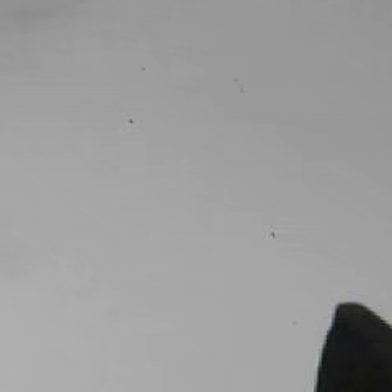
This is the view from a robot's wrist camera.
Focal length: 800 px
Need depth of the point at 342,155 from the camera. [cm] ~38.5 cm.
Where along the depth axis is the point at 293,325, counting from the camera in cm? ~33.7 cm.
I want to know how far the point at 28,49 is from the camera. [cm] ~41.1 cm.
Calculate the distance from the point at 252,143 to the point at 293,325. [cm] ~9.4 cm.
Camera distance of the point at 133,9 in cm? ~42.9 cm.
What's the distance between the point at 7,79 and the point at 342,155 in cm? ~16.9 cm.
